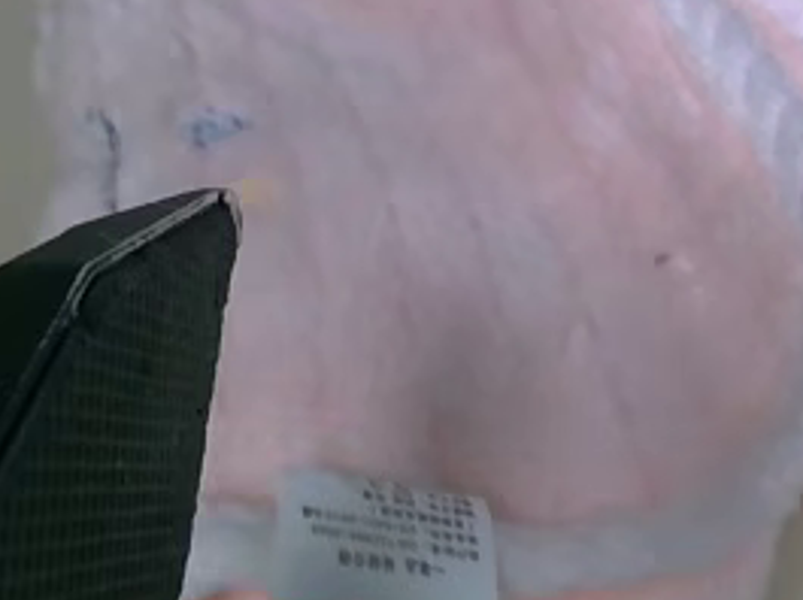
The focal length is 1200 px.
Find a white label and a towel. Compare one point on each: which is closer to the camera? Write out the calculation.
White label: pixel (380, 550), depth ≈ 16.2 cm
Towel: pixel (613, 243), depth ≈ 20.5 cm
Depths: 16.2 < 20.5
Closer: white label
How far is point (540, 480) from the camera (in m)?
0.173
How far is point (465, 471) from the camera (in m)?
0.173
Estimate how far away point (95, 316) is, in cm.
7.3
